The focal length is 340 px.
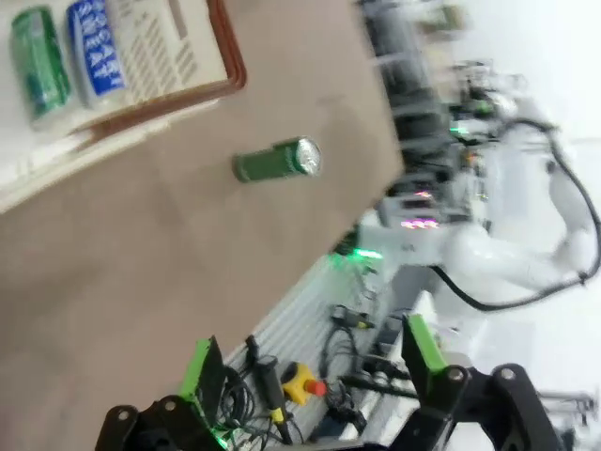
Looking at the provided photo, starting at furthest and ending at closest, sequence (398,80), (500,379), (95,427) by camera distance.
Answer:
(398,80)
(95,427)
(500,379)

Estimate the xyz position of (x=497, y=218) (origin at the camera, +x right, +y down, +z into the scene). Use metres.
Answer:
(1.938, -0.124, 2.992)

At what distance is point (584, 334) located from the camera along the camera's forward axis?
2180 millimetres

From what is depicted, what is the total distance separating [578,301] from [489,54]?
2889 mm

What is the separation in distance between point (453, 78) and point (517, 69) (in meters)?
1.435

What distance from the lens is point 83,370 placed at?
1.069ft

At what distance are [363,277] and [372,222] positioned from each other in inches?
7.47

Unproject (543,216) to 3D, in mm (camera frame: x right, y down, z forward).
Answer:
(2511, -150, 2917)

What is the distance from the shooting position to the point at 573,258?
0.649 meters

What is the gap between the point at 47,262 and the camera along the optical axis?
0.988 ft

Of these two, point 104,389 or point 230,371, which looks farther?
point 230,371

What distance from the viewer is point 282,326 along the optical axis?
807mm

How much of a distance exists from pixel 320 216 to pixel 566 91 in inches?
155.46

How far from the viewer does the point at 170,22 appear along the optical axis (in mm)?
268

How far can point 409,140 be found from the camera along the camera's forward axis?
2.649 m

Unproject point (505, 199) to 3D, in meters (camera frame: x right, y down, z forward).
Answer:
(1.859, -0.285, 2.712)

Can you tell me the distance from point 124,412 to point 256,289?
0.466 metres

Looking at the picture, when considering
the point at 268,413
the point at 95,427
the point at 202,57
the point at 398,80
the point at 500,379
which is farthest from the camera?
the point at 398,80

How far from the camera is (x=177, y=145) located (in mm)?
442

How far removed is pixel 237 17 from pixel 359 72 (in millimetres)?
446

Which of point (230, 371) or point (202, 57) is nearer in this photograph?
point (202, 57)

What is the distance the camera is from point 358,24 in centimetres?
89.0

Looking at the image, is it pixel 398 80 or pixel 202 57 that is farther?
pixel 398 80
